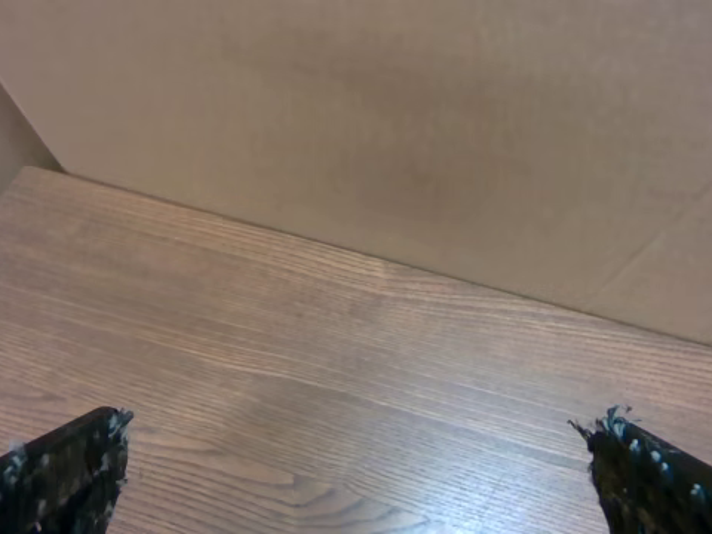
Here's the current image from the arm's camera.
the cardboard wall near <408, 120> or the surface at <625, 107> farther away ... cardboard wall near <408, 120>
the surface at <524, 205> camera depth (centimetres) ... 42.8
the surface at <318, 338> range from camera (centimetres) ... 53.4
